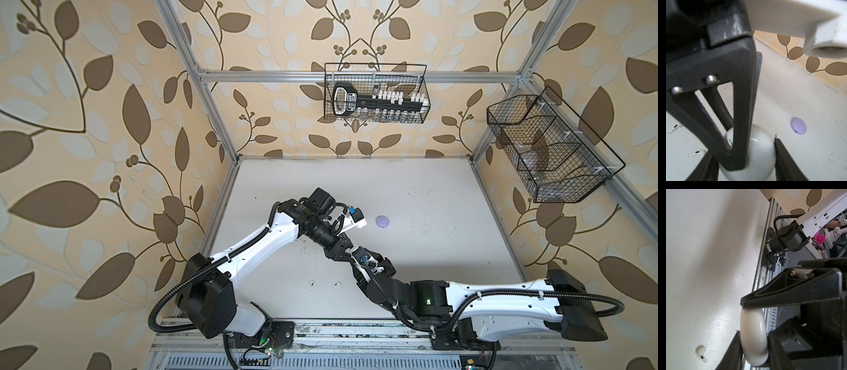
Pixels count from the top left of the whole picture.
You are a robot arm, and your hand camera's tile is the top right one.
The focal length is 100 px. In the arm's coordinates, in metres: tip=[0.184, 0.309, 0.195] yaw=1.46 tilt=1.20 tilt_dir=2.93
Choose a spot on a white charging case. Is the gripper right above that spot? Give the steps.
White charging case: pixel (762, 150)
Where the gripper would land: (745, 145)
Offset right in the image: about 0.009 m
Offset up in the image: about -0.007 m
Image right, in the arm's axes = (cos(yaw), sin(yaw)) = (cos(1.46), sin(1.46)) = (0.111, 0.994)
Image up, in the arm's axes = (-sin(yaw), cos(yaw)) = (-0.994, 0.111)
Move = offset right * image right + offset up * image up = 0.009 * (0.111, 0.994) + (-0.007) * (-0.994, 0.111) = (0.008, 0.008) m
Target = tip + move = (0.184, 0.309) + (0.008, 0.008) = (0.192, 0.317) m
Distance to move = sqrt(0.008^2 + 0.008^2) = 0.011 m
Lined up (within 0.02 m)? 0.011 < 0.02, so yes
